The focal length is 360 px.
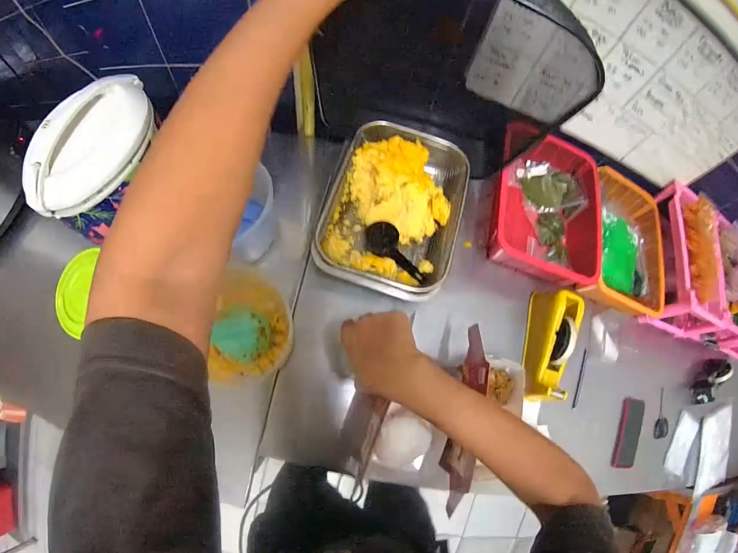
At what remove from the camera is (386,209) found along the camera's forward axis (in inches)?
23.94

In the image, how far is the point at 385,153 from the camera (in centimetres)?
61.6

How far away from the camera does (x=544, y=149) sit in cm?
66.8

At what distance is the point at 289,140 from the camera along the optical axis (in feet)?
2.467

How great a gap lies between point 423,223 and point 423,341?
7.95 inches

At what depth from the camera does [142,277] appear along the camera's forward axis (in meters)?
0.158

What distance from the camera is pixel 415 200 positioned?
23.79 inches

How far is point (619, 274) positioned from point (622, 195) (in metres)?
0.187

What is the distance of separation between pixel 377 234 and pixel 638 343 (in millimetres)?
635

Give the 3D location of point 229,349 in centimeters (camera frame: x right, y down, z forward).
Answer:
(-20.4, 10.6, 49.5)

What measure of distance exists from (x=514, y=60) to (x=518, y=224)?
12.47 inches

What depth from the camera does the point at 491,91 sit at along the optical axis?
550mm

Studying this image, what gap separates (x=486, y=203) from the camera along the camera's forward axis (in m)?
0.678

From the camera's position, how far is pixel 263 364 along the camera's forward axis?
54.8cm

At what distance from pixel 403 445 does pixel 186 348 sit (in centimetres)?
42.6

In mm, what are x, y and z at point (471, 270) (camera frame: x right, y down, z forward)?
(190, -13, 654)

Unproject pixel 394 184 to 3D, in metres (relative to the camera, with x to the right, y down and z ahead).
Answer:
(0.043, -0.154, 0.594)
